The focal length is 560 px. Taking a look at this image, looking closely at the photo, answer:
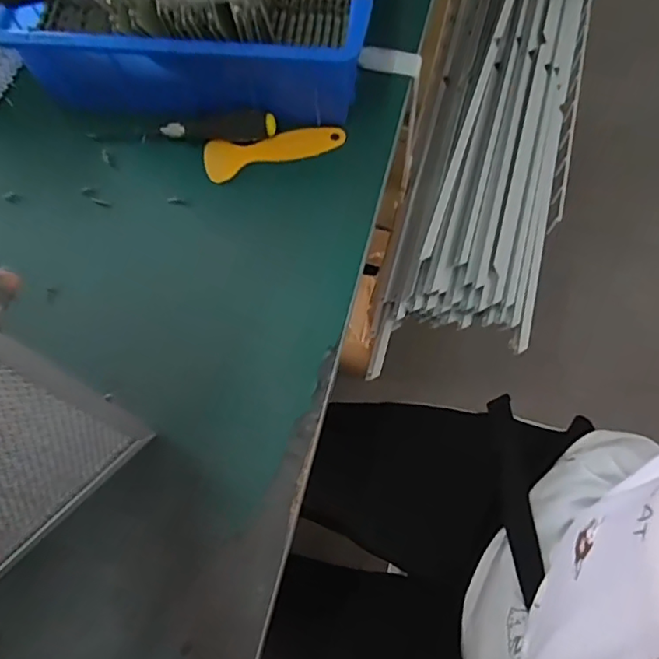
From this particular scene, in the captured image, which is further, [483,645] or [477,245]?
[477,245]

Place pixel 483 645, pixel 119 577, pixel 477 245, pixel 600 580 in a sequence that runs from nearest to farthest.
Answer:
pixel 600 580, pixel 119 577, pixel 483 645, pixel 477 245

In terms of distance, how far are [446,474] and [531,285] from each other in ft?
0.797

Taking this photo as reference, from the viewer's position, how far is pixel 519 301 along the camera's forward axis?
61.4 centimetres

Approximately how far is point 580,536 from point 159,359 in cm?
35.5

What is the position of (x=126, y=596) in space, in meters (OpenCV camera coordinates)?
(-0.138, 0.182, 0.372)

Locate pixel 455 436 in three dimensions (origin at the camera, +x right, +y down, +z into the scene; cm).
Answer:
(13.1, 11.1, 56.8)

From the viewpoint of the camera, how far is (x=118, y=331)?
0.483 m

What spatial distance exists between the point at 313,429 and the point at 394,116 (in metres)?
0.306

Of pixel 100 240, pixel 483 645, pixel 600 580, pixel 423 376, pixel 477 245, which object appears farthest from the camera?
pixel 423 376

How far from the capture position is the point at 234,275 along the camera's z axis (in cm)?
50.4

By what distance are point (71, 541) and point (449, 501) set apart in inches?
13.37

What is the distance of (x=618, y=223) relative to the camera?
1.295m

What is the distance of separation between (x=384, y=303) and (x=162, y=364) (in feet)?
0.833

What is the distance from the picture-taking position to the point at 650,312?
1364 millimetres

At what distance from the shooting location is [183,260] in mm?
497

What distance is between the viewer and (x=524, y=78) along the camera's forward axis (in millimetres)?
699

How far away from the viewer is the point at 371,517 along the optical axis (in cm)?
57.1

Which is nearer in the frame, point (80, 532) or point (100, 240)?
point (80, 532)

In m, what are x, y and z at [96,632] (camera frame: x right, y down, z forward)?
(-0.153, 0.200, 0.360)

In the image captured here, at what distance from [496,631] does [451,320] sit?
0.314 meters

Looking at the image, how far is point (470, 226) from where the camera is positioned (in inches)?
25.15

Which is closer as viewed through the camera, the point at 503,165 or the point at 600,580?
the point at 600,580
